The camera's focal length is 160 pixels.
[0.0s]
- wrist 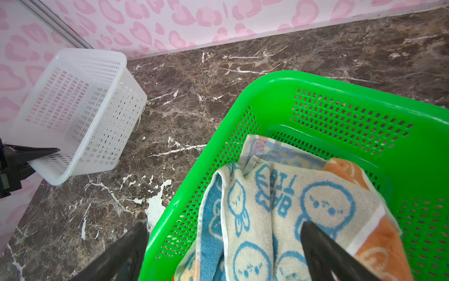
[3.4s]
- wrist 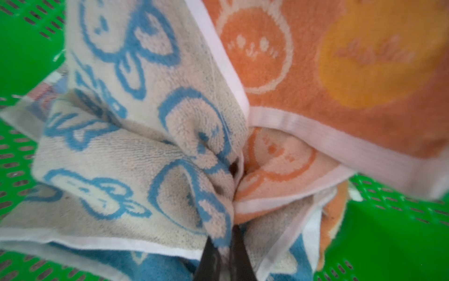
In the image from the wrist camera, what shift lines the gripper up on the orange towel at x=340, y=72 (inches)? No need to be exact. 2 inches to the right and 3 inches up
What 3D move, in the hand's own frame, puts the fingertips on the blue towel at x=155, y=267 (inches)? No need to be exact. 2 inches to the left, 1 inch down and 0 inches back
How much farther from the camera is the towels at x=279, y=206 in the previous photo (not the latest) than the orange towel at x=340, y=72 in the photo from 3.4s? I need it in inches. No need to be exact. 5 inches
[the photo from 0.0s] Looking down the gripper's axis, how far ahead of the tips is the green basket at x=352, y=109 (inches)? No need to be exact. 5 inches
